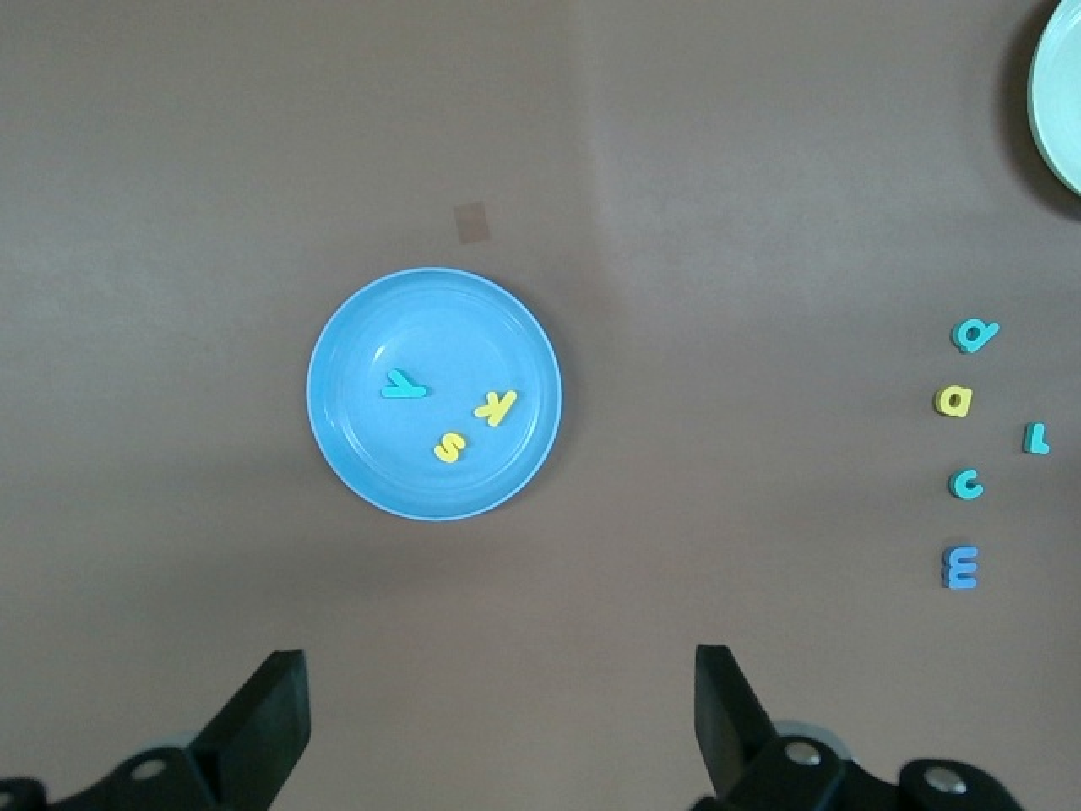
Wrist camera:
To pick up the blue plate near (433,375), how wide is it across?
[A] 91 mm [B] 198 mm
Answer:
B
